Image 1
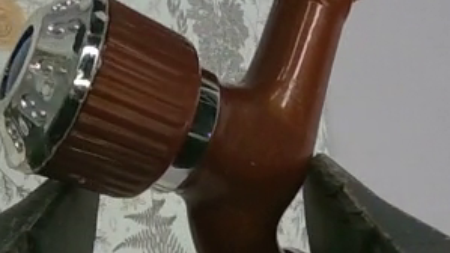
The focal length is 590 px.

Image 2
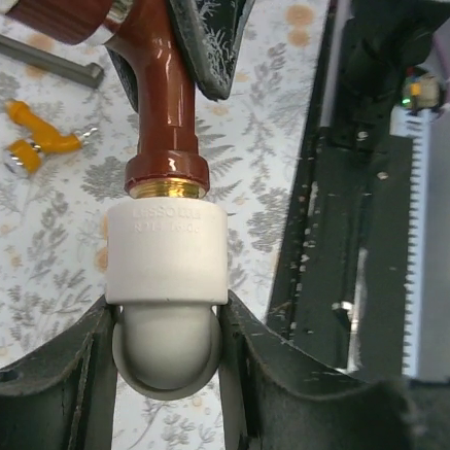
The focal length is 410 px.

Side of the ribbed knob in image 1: left.
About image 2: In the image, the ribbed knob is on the left.
